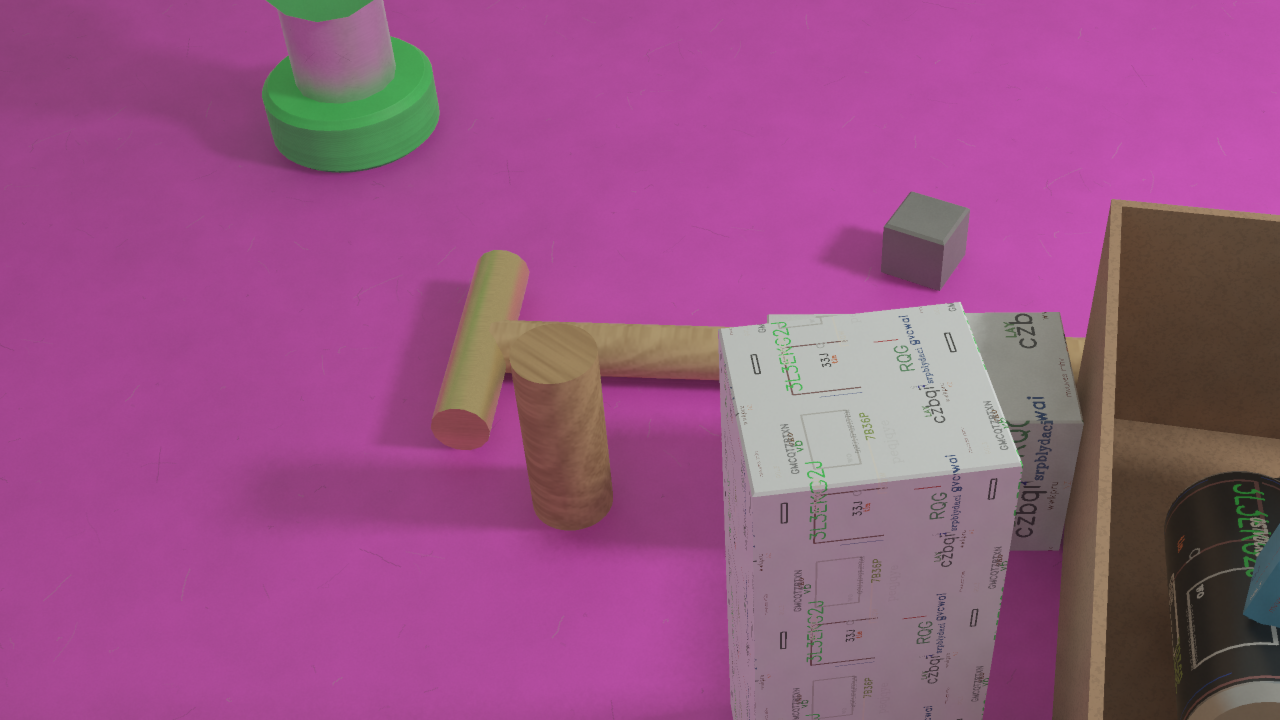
In the depth comparison of the box at (x=863, y=516) and the block at (x=925, y=240), the closer one is the box.
The cylinder at (x=563, y=425) lies at roughly 62 centimeters from the camera.
From the camera's viewpoint, the closer of the surface at (x=1011, y=444) and the surface at (x=87, y=213) is the surface at (x=1011, y=444).
Between the surface at (x=1263, y=371) and the surface at (x=534, y=189), the one that lies farther from the camera is the surface at (x=534, y=189).
Checking the surface at (x=920, y=616) against the surface at (x=157, y=422), the one with less depth is the surface at (x=920, y=616).
A string stretched from the block at (x=925, y=240) to the box at (x=863, y=516) would measure 35 centimeters.
